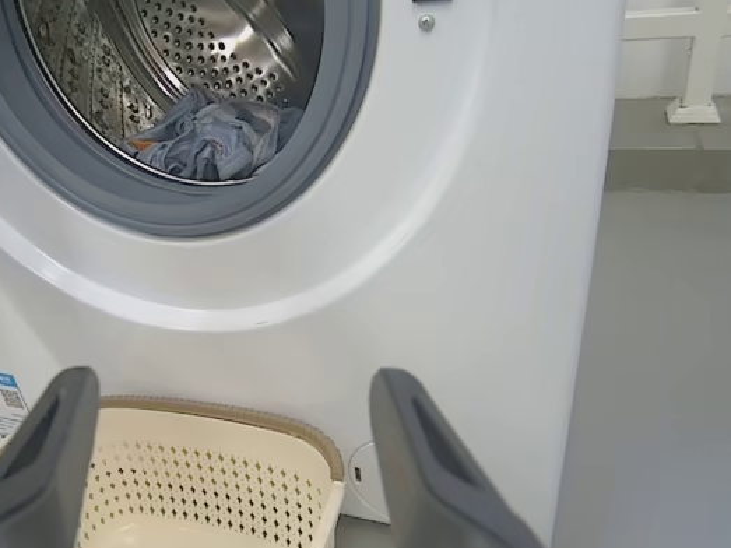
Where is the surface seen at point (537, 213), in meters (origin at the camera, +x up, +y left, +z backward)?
(0.034, -0.093, -0.416)

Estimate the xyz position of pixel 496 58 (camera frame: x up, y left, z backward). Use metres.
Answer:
(0.111, -0.065, -0.377)

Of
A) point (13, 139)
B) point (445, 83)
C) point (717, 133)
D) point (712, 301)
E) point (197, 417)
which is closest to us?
point (445, 83)

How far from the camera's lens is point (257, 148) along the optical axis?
559mm

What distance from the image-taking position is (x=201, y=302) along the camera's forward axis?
0.528m

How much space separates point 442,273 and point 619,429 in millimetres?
358

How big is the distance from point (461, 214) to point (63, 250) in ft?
1.048

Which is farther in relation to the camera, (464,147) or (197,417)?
(197,417)

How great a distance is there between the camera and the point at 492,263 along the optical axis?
438 mm

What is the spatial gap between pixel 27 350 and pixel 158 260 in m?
0.184

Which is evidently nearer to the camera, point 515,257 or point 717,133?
point 515,257

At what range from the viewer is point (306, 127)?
434mm

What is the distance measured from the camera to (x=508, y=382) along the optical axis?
0.482 m

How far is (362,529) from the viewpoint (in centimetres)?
60.7

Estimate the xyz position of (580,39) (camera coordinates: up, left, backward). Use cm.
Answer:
(11.4, -10.2, -36.5)

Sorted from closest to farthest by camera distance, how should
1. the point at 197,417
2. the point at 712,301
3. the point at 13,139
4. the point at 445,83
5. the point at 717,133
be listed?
the point at 445,83 < the point at 13,139 < the point at 197,417 < the point at 712,301 < the point at 717,133

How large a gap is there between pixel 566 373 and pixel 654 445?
28.5 centimetres

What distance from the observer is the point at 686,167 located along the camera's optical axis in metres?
1.098

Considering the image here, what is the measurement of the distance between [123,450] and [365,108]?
37.3cm

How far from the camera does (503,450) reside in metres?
0.514

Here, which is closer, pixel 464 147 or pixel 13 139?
pixel 464 147

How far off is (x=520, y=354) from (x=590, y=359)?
369mm

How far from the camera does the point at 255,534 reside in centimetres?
59.7
